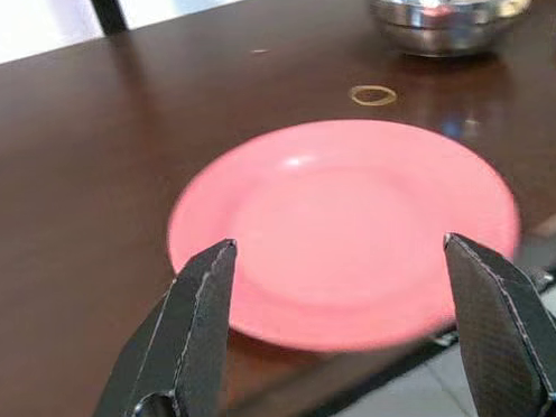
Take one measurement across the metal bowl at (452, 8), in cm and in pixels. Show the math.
Physical size ~ 14.0 cm
Opposite edges: (373, 14), (528, 3)
Size in the image = sqrt((528 - 373)**2 + (14 - 3)**2) = 155 px
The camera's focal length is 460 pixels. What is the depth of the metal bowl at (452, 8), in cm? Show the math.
Depth = focal length * physical size / size in the image = 460 * 14.0 / 155 = 41.5 cm
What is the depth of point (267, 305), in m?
0.221
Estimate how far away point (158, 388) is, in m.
0.065
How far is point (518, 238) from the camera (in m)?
0.257
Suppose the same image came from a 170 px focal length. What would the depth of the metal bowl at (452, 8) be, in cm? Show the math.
Depth = focal length * physical size / size in the image = 170 * 14.0 / 155 = 15.4 cm
